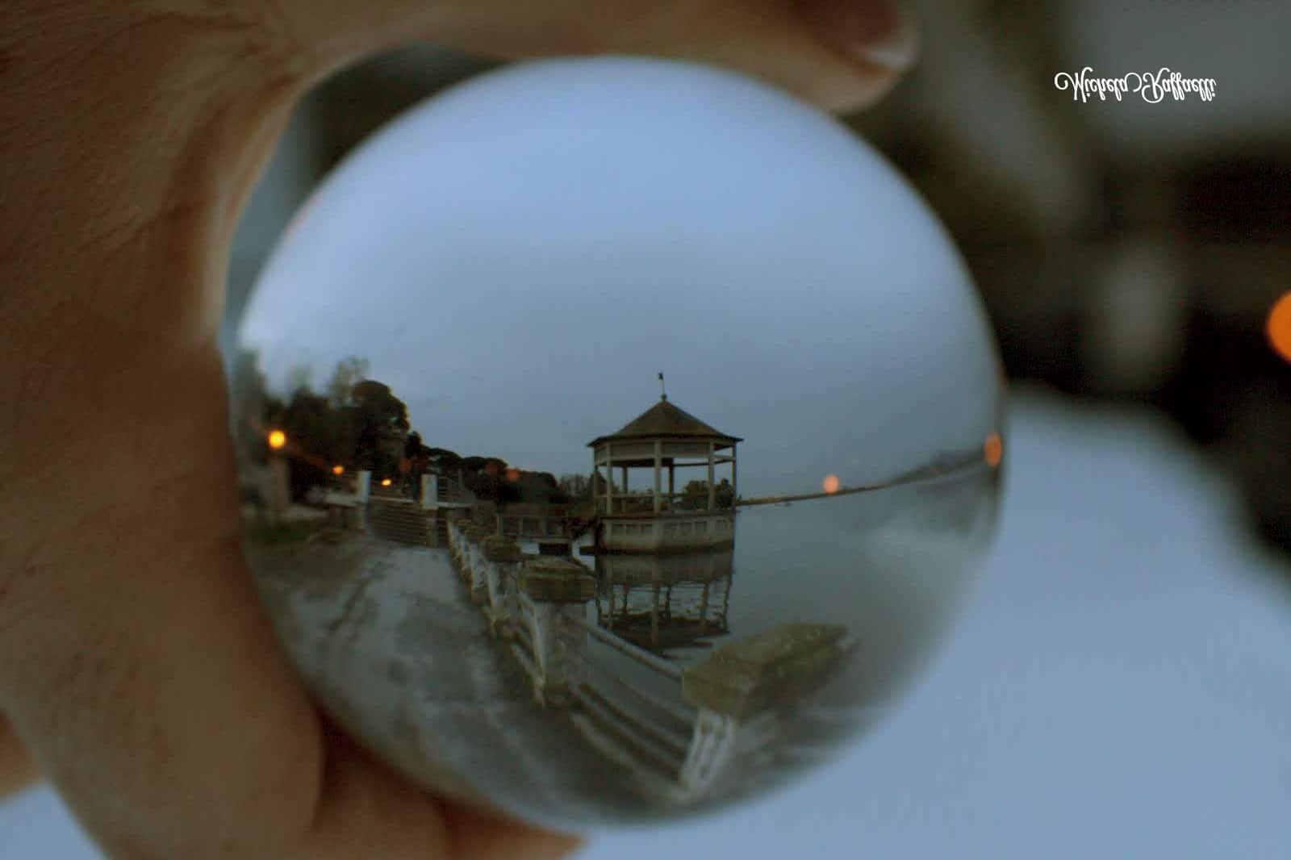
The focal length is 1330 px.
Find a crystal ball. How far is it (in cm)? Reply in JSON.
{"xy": [613, 440], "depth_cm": 12.9}
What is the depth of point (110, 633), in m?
0.149
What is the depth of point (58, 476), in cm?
14.4
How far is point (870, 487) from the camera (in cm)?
13.5
